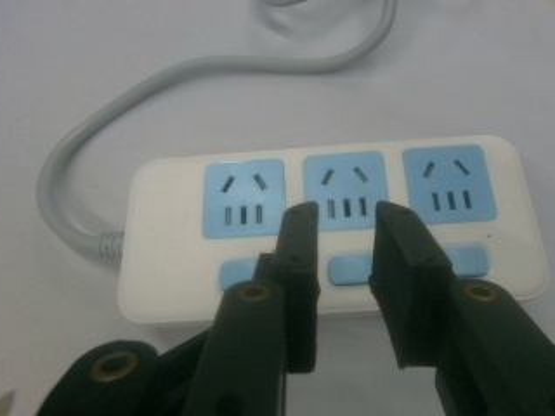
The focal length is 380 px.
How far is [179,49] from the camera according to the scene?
23.1cm

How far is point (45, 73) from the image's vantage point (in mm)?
238

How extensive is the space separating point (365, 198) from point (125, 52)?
0.581 feet

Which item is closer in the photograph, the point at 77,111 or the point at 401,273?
the point at 401,273

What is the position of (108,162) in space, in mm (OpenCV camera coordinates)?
(-89, -25, 210)

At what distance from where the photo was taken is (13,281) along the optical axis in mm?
194

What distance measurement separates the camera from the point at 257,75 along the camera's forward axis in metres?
0.217

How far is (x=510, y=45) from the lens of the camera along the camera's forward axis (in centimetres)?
20.2

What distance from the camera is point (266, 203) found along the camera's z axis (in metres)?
0.156

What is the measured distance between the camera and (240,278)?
145 millimetres

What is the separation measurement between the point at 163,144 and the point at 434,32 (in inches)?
6.59

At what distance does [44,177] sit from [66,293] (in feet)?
0.203

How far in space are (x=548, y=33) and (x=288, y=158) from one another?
0.577 feet

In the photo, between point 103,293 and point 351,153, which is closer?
point 351,153

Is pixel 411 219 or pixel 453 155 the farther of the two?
pixel 453 155

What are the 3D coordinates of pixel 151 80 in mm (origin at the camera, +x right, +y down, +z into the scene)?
(-70, -72, 220)

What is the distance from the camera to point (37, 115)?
8.97 inches

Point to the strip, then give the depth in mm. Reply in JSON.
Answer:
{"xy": [502, 252], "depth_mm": 136}
